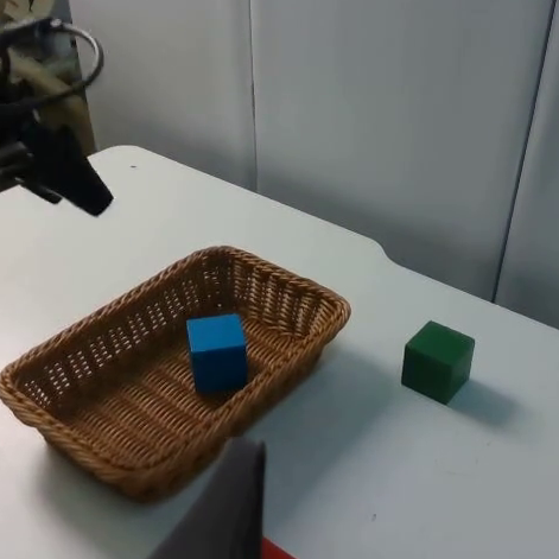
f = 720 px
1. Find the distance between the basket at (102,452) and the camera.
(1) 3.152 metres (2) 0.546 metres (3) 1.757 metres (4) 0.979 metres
(2) 0.546 metres
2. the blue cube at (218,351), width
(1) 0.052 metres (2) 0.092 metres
(1) 0.052 metres
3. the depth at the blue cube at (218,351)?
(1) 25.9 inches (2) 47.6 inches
(1) 25.9 inches
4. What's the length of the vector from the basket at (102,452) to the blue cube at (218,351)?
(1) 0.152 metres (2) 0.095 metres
(1) 0.152 metres
